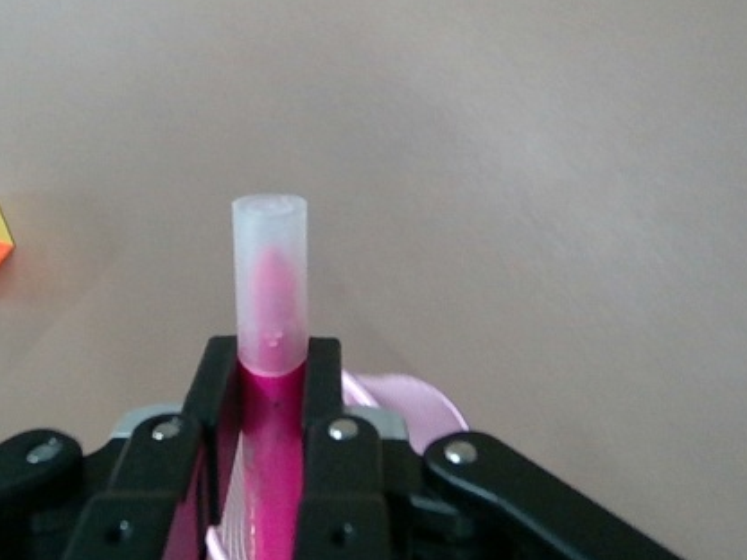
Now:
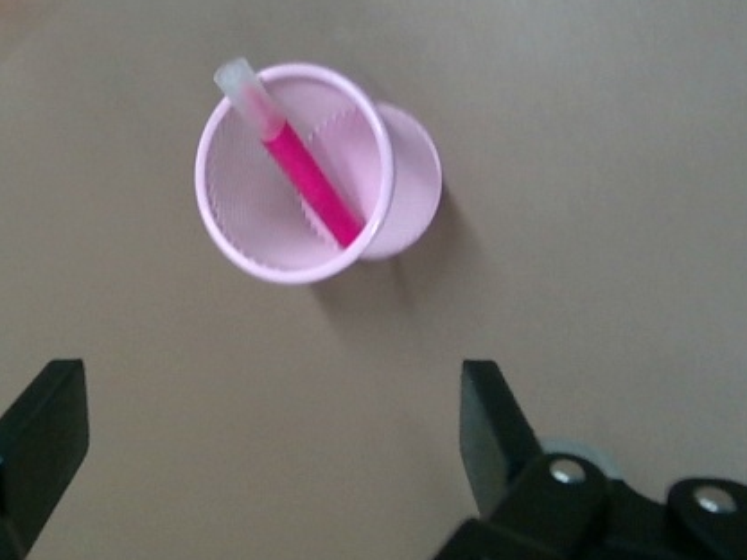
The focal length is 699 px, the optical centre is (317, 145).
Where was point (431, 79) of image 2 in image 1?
[452, 343]
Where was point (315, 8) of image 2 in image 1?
[328, 275]
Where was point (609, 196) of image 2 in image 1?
[669, 470]
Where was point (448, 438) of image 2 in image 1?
out of view
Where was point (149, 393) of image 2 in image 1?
out of view
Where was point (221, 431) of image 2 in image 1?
out of view
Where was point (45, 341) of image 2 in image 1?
out of view
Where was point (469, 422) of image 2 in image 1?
on the gripper
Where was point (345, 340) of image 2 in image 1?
out of view
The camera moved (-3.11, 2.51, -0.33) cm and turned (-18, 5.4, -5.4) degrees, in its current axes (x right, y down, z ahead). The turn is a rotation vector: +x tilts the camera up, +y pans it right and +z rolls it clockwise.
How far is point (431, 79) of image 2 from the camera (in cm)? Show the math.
Same point in image 1: (452, 343)
Lens distortion: small
With the camera's turn undone = (452, 343) rotated by (18, -5.4, 5.4) degrees = (372, 126)
Parallax in x = 372 − 431 = -59 px
Pixels from centre = 372 − 317 = 55 px
Depth = (focal length × move right − pixels from centre × move ahead) ÷ parallax = (699 × (-3.11) − 55 × (-0.33)) ÷ (-59) = (-2173.89 − (-18.15)) ÷ (-59) = -2155.74 ÷ (-59) = 36.5 cm
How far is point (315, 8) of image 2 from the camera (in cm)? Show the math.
Same point in image 1: (328, 275)
Lens distortion: small
With the camera's turn undone = (328, 275) rotated by (18, -5.4, 5.4) degrees = (260, 51)
Parallax in x = 260 − 315 = -55 px
Pixels from centre = 260 − 317 = -57 px
Depth = (focal length × move right − pixels from centre × move ahead) ÷ parallax = (699 × (-3.11) − (-57) × (-0.33)) ÷ (-55) = (-2173.89 − 18.81) ÷ (-55) = -2192.7 ÷ (-55) = 39.9 cm
